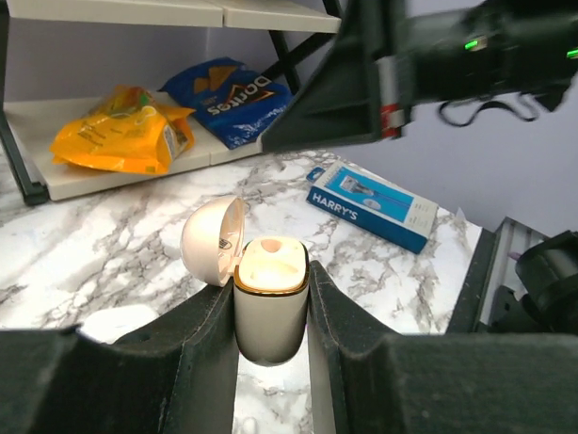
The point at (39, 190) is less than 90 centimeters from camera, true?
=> Yep
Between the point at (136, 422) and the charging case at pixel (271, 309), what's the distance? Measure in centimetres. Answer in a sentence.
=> They're about 5.0 centimeters apart.
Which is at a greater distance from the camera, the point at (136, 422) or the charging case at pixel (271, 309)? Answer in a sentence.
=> The charging case at pixel (271, 309) is further.
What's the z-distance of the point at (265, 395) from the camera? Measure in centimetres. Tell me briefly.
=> 33.0 centimeters.
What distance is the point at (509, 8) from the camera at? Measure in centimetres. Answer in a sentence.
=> The point at (509, 8) sits about 22.0 centimeters away.
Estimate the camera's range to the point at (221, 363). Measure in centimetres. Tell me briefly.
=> Estimated at 9.9 centimeters.
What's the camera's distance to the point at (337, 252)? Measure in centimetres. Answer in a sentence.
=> The depth is 50.8 centimeters.
